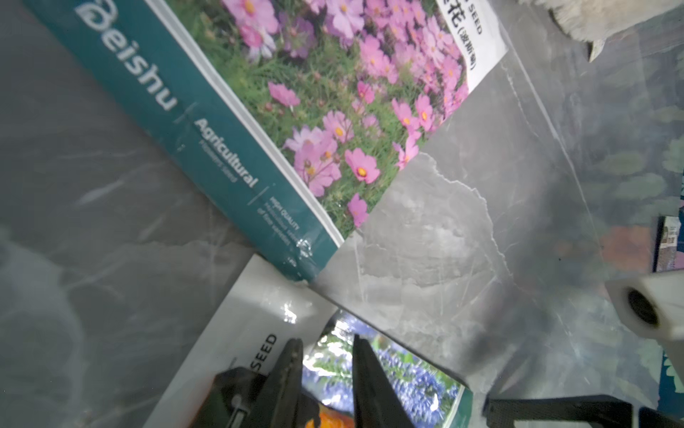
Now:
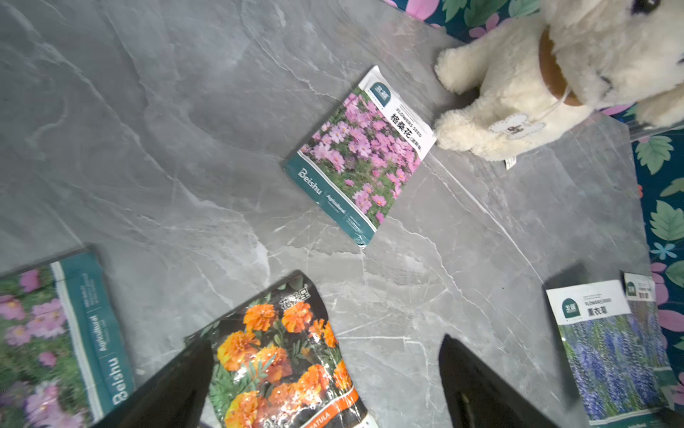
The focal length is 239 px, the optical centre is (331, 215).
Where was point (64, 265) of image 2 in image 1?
out of view
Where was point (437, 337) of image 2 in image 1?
[474, 359]
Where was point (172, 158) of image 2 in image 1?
out of view
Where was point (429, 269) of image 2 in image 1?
[473, 248]
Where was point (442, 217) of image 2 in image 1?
[500, 147]
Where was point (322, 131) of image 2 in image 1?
out of view
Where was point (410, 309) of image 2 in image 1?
[441, 325]
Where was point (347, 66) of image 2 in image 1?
out of view
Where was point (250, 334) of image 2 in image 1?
out of view
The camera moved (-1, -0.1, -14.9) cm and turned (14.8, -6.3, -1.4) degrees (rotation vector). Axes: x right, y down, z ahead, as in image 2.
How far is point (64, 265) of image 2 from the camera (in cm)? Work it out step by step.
Match in image 1: out of view, so can't triangulate
Depth by eye ≈ 16.5 cm
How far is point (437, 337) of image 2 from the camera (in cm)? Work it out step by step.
Match in image 1: (474, 359)
Lens distortion: small, but non-square pixels can throw off triangulation
Depth by eye ≈ 26.7 cm
